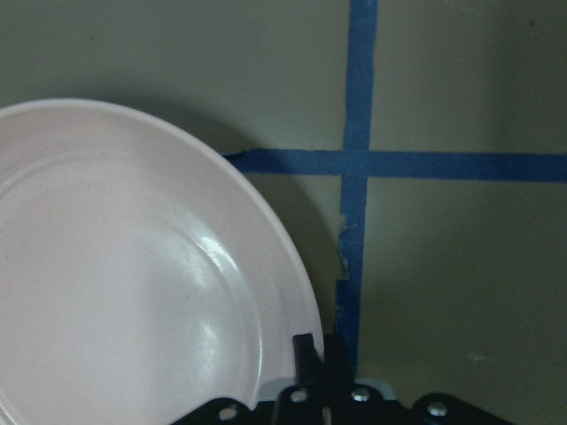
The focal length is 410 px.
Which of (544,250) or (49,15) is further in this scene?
(49,15)

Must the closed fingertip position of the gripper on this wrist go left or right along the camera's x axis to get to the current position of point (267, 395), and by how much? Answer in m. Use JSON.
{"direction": "left", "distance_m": 0.020}

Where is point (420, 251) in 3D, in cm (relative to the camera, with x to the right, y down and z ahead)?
(5.1, 1.5, 15.8)

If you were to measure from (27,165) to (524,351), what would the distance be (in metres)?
0.21

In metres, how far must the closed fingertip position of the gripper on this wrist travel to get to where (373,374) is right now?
0.03

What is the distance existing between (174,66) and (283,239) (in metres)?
0.08

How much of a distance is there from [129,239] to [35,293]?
0.05m

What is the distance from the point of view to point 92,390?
0.610ft

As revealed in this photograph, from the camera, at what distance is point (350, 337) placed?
0.17 meters

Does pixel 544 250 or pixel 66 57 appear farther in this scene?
pixel 66 57

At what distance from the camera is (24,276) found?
181mm

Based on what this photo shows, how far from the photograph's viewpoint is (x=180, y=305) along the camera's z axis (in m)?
0.17

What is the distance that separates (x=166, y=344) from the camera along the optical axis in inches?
6.97

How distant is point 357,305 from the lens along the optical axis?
16.6 cm

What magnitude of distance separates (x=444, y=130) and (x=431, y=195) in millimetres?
24

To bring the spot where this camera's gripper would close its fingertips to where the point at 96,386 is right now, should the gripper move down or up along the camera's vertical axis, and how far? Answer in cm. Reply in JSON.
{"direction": "down", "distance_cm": 2.1}

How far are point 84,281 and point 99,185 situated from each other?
44 mm

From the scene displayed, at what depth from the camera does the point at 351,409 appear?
107 mm

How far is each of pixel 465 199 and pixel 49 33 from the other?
0.18 meters

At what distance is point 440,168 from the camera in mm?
152

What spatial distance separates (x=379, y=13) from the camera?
0.15 meters

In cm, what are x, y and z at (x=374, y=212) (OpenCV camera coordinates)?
(3.4, 0.0, 15.9)

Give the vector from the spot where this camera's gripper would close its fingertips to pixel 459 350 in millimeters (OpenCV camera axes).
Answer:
(56, -4, 1)

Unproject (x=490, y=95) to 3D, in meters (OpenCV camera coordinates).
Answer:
(0.072, -0.041, 0.145)
